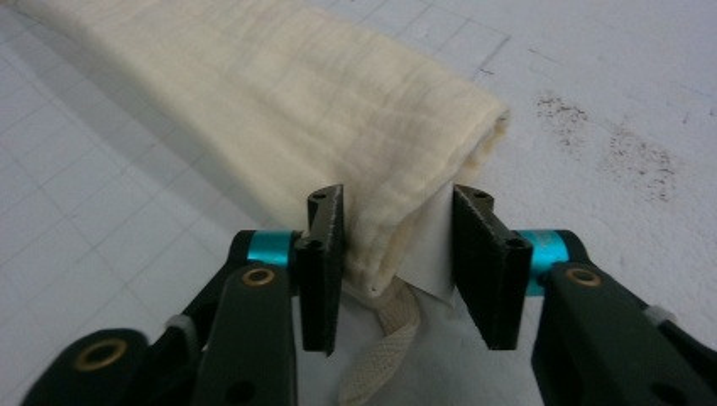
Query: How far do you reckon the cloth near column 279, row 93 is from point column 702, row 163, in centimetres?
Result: 14.0 cm
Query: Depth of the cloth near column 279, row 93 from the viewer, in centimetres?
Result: 12.2 cm
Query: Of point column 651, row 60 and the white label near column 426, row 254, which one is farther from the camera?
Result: Point column 651, row 60
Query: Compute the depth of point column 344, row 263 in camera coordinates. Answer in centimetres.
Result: 9.2 cm
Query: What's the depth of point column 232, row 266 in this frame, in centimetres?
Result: 7.4 cm
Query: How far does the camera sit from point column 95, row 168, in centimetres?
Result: 13.6 cm
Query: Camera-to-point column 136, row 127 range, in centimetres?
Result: 14.5 cm
